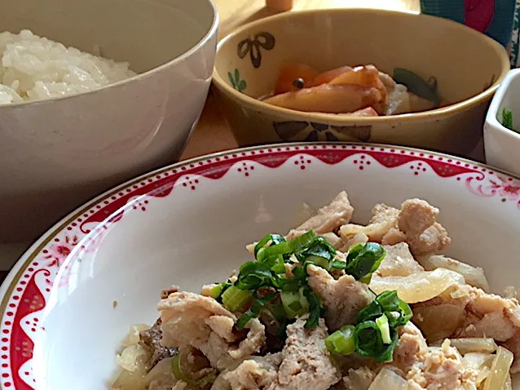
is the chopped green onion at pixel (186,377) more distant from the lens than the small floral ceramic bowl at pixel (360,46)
No.
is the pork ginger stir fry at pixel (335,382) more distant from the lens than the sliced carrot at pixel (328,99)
No.
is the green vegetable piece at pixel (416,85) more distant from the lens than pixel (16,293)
Yes.
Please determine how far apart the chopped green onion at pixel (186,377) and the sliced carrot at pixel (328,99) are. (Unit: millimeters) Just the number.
165
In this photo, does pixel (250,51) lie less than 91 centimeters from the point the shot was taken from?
Yes.
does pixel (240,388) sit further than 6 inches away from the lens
Yes.
